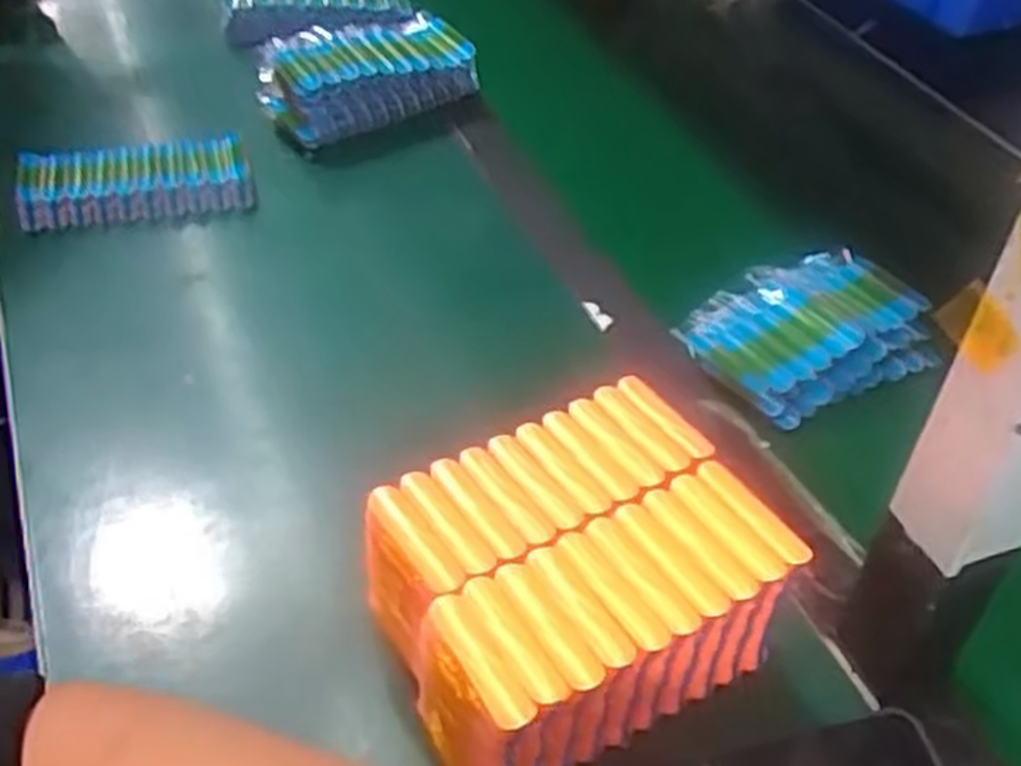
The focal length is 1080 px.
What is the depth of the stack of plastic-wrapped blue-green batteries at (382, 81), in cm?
88.3
